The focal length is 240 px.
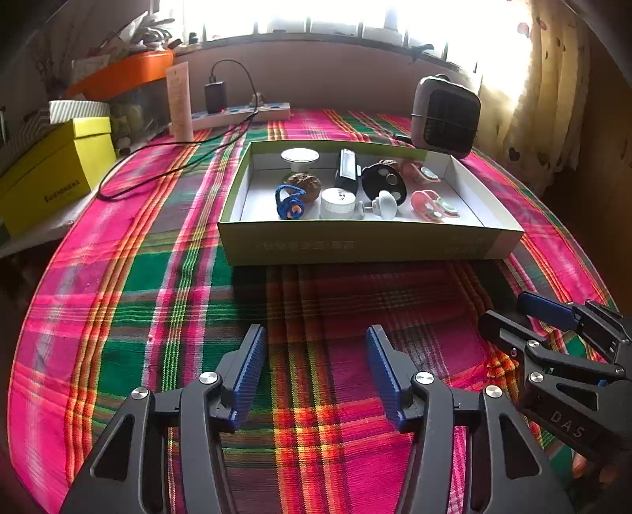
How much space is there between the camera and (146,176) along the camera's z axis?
0.252 metres

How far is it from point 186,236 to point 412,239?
17.0 centimetres

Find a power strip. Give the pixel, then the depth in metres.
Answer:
(241, 112), 0.385 metres

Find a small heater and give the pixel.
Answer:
(444, 114)

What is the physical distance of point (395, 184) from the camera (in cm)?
19.9

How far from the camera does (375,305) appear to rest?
0.471 feet

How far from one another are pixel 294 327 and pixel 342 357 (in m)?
0.031

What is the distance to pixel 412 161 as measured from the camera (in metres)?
0.250

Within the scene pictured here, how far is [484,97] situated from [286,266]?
840 millimetres

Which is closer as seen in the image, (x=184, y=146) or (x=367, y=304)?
(x=367, y=304)

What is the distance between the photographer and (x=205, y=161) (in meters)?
0.270

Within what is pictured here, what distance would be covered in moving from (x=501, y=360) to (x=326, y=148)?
24.9 centimetres

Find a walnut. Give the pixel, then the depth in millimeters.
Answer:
(303, 182), 188 millimeters

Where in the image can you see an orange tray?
(121, 73)

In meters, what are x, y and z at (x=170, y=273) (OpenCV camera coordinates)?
(-0.104, 0.003, 0.151)

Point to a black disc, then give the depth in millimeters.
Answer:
(382, 182), 202 millimeters

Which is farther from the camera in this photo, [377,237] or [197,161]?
[197,161]

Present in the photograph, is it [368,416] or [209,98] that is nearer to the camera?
[368,416]

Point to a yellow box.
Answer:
(47, 170)

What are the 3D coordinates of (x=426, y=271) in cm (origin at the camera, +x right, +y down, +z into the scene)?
(8.0, 0.2, 16.4)

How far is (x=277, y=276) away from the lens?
15.5cm

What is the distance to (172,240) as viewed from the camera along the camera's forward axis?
173 mm

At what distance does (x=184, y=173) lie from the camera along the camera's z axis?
25.1cm
